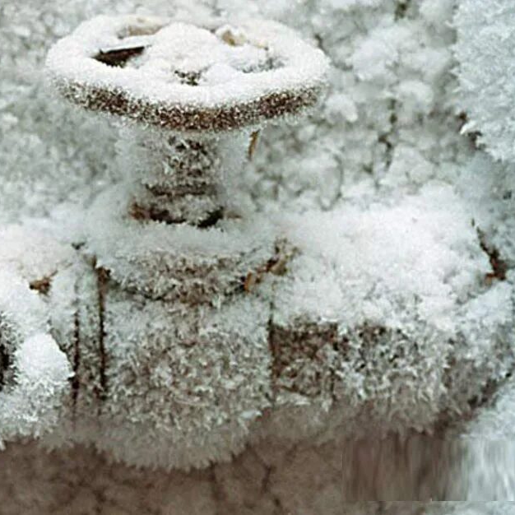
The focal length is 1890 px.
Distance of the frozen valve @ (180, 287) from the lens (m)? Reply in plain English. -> The estimated depth of the frozen valve @ (180, 287) from the camera is 0.502 m.
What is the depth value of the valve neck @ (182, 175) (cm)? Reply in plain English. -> The distance from the camera to the valve neck @ (182, 175) is 50.4 cm.
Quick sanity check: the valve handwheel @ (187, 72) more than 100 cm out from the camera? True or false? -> false
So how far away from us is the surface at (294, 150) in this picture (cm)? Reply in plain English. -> The z-distance from the camera to the surface at (294, 150) is 55.4 cm.
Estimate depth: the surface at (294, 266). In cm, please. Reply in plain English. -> From where the picture was taken, the surface at (294, 266) is about 51.7 cm away.
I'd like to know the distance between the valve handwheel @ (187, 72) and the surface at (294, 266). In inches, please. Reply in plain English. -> The straight-line distance between the valve handwheel @ (187, 72) and the surface at (294, 266) is 2.6 in.
